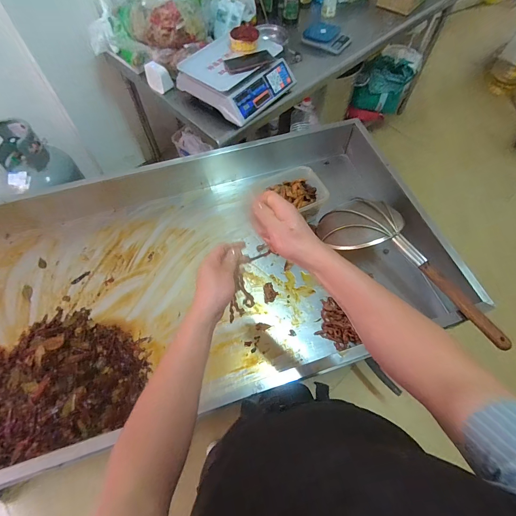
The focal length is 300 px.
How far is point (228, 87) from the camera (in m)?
0.97
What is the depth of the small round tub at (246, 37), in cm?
101.4
